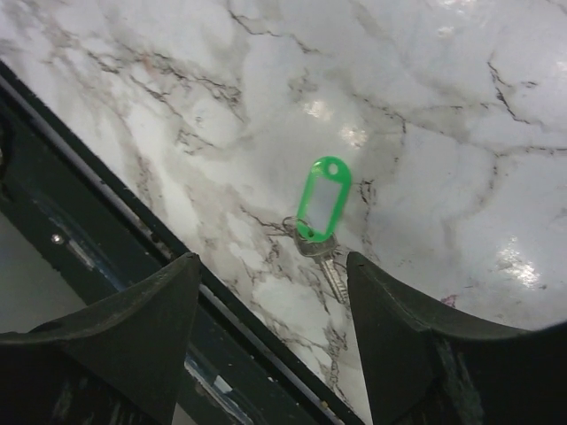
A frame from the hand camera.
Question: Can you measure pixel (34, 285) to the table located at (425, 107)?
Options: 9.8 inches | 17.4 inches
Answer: 17.4 inches

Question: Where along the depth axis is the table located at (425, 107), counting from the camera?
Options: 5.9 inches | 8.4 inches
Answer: 5.9 inches

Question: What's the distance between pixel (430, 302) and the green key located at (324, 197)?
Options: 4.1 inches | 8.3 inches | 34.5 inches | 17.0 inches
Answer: 4.1 inches

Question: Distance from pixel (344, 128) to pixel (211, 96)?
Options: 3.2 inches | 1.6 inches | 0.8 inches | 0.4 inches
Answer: 3.2 inches

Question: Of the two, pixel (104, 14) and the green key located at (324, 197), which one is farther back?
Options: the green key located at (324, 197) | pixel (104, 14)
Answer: pixel (104, 14)

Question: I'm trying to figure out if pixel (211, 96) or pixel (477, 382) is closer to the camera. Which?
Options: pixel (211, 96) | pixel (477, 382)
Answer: pixel (477, 382)

